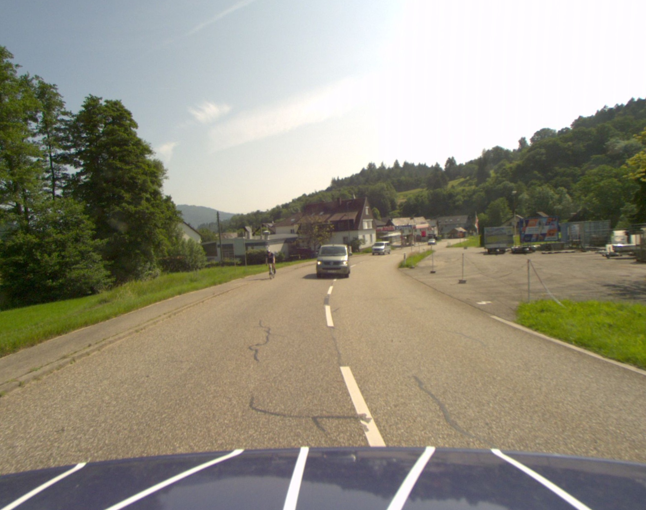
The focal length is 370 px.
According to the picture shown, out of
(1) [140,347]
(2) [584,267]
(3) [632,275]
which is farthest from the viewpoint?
(2) [584,267]

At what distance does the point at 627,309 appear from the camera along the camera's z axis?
9220 millimetres

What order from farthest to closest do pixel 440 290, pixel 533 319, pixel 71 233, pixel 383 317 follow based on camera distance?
1. pixel 71 233
2. pixel 440 290
3. pixel 383 317
4. pixel 533 319

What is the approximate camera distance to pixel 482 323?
29.2 feet

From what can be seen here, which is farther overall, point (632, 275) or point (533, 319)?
point (632, 275)

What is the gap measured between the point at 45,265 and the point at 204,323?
2855 centimetres

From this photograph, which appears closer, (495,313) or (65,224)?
(495,313)

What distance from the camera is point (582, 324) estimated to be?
320 inches

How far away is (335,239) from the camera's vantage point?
71920 mm

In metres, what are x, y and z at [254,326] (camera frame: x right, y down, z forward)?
(-1.61, 1.67, 8.54)

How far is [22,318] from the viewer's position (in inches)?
826

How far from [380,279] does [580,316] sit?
1242 centimetres

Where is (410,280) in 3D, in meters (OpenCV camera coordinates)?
(4.64, 1.37, 20.11)

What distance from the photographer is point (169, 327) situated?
847 cm

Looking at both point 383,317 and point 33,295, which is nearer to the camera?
point 383,317

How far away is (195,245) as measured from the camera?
206 ft

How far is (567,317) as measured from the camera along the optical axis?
8815 mm

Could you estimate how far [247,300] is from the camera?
12.9 meters

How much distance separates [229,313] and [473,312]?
6817 millimetres

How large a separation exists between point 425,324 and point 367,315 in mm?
1704

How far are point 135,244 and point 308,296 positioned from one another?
32.5 meters

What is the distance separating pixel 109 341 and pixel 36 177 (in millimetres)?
31984

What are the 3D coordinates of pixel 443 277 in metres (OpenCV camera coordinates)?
(6.75, 1.26, 21.36)
